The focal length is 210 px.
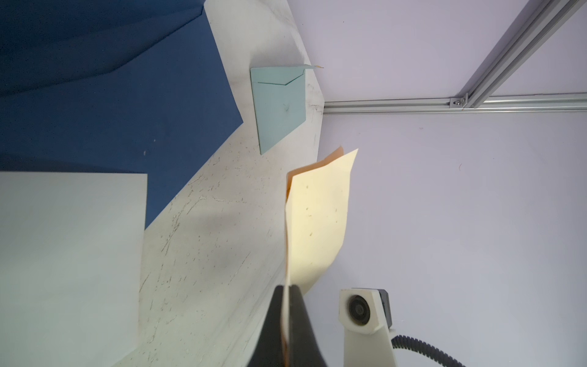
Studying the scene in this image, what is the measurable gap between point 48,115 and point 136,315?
13.8 cm

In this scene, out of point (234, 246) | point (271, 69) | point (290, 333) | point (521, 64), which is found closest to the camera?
point (290, 333)

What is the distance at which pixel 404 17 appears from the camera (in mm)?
364

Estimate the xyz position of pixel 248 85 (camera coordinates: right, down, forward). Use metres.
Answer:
(-0.052, -0.114, 0.264)

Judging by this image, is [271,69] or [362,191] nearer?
[271,69]

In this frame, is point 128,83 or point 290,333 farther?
point 128,83

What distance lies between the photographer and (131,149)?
14.3 centimetres

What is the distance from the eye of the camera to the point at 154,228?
0.546 ft

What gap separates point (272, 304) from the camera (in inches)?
3.20

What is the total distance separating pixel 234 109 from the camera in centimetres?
24.2

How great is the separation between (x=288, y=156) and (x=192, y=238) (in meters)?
0.251

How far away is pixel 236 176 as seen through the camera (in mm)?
263

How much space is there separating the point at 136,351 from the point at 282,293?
16.1cm

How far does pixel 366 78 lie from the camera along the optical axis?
0.544 meters

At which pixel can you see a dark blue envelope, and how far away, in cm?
(111,111), 12.9 cm

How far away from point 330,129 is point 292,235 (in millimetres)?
631

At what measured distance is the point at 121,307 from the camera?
0.481 feet

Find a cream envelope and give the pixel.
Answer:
[317, 216]

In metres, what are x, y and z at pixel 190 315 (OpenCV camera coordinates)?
(-0.100, 0.129, 0.212)
